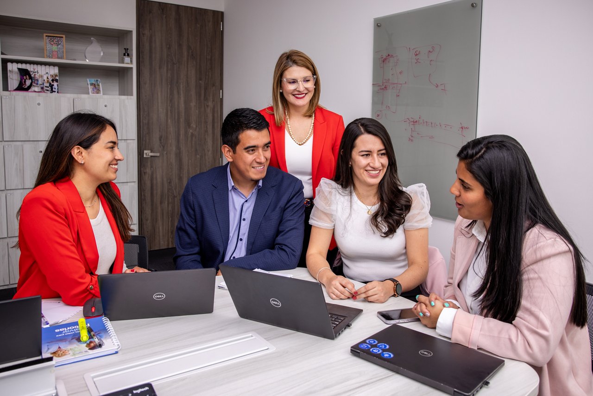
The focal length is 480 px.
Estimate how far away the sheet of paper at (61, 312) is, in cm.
177.6
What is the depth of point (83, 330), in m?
1.478
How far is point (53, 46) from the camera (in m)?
4.574
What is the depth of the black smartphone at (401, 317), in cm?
168.7
